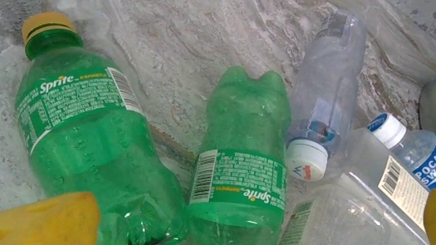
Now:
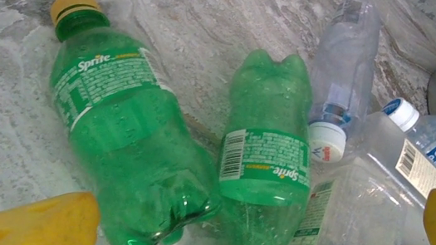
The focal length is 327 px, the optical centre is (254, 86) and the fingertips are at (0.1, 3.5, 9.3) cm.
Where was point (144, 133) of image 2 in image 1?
[105, 157]
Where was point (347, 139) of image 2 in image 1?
[330, 156]
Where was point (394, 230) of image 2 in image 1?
out of view
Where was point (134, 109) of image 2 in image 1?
[95, 131]
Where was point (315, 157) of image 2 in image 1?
[296, 175]
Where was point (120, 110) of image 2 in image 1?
[79, 132]
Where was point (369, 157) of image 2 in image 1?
[351, 176]
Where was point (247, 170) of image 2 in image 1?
[217, 193]
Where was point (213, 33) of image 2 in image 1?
[193, 49]
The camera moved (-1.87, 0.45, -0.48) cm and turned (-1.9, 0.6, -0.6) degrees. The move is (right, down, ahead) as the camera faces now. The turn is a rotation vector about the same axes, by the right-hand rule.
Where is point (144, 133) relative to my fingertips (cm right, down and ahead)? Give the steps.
In image 1: (105, 157)
Lens distortion: small
Corrected for the turn = (105, 157) rotated by (1.9, -0.6, 0.6) degrees = (101, 144)
Parallax in x = 101 − 144 = -43 px
Pixels from centre = 101 − 254 = -153 px
Depth = (focal length × move right − pixels from centre × move ahead) ÷ parallax = (327 × (-1.87) − (-153) × (-0.48)) ÷ (-43) = (-611.49 − 73.44) ÷ (-43) = -684.93 ÷ (-43) = 15.9 cm
Right of the camera = (x − centre x) × depth ÷ focal length = (144 − 254) × 15.9 ÷ 327 = -5.3 cm
Down from the camera = (y − centre y) × depth ÷ focal length = (133 − 86) × 15.9 ÷ 327 = 2.3 cm
Offset = (right, down, depth) − fingertips = (-5.3, 2.3, 15.9) − (0.1, 3.5, 9.3) = (-5.4, -1.2, 6.6) cm
Would closing now pinch that exact spot? no
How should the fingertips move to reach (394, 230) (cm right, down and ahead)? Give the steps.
In image 1: out of view, so can't triangulate
Depth by eye ≈ 21.8 cm
Right of the camera = (x − centre x) × depth ÷ focal length = (394 − 254) × 21.8 ÷ 327 = 9.3 cm
Down from the camera = (y − centre y) × depth ÷ focal length = (230 − 86) × 21.8 ÷ 327 = 9.6 cm
Offset = (right, down, depth) − fingertips = (9.3, 9.6, 21.8) − (0.1, 3.5, 9.3) = (9.2, 6.1, 12.5) cm
Would closing now pinch that exact spot? no
